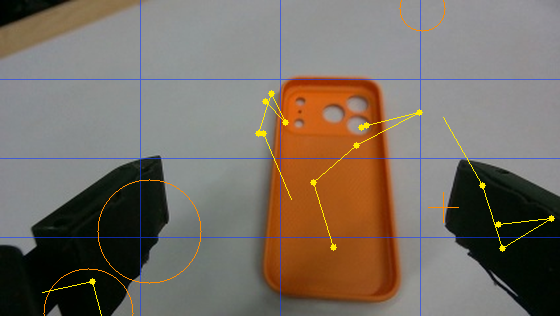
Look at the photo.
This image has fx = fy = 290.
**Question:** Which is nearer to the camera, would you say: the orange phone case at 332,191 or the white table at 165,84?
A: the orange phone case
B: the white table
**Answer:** A: the orange phone case

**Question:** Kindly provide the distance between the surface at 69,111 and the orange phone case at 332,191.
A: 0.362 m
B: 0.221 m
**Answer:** B: 0.221 m

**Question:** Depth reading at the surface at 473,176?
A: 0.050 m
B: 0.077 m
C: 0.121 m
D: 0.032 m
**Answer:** B: 0.077 m

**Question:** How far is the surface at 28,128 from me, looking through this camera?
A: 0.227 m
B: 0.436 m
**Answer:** A: 0.227 m

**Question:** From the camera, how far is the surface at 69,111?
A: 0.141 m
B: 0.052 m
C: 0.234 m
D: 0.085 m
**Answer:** C: 0.234 m

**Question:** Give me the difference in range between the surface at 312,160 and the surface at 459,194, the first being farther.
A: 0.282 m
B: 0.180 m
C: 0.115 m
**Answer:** C: 0.115 m

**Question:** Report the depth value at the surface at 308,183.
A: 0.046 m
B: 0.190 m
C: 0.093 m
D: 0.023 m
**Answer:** B: 0.190 m

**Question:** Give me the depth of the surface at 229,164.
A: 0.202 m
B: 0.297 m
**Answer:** A: 0.202 m

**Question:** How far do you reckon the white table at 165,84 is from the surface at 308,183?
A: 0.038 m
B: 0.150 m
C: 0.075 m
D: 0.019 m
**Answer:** B: 0.150 m

